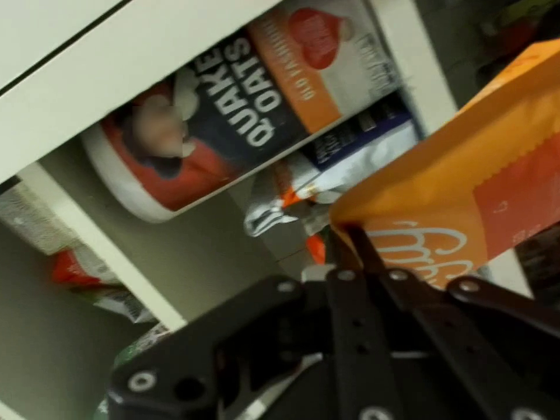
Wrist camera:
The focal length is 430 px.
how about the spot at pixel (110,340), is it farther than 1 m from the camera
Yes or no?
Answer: No.
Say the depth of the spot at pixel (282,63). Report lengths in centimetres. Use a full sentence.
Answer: The z-distance from the camera to the spot at pixel (282,63) is 31.4 cm.
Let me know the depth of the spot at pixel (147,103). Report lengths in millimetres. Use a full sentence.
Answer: Seen from the camera, the spot at pixel (147,103) lies at a depth of 330 mm.
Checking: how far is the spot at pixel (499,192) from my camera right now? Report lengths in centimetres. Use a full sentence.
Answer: The distance between the lens and the spot at pixel (499,192) is 18.1 cm.
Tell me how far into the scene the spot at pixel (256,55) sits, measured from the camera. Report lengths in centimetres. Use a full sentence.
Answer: The spot at pixel (256,55) lies at roughly 31.3 cm from the camera.
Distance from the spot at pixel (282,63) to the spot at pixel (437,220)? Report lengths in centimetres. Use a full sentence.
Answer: Going straight from the spot at pixel (437,220) to the spot at pixel (282,63) covers 18.7 cm.
